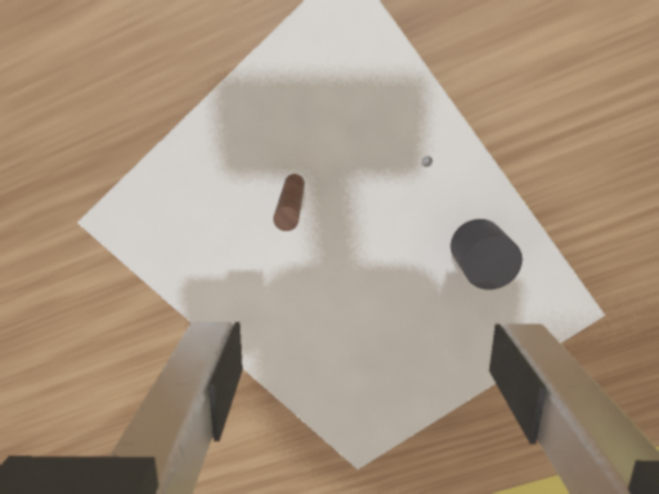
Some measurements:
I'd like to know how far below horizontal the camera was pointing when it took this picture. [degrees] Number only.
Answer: 67
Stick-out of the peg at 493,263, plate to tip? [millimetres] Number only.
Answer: 19
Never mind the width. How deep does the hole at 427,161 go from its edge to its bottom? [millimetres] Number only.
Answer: 6
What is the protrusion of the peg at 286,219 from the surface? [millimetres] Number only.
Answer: 41
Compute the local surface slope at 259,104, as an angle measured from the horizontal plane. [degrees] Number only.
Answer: 0
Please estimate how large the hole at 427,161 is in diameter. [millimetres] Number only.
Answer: 4
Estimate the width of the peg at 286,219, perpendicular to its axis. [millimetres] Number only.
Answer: 8
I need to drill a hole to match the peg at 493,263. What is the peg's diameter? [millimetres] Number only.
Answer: 21
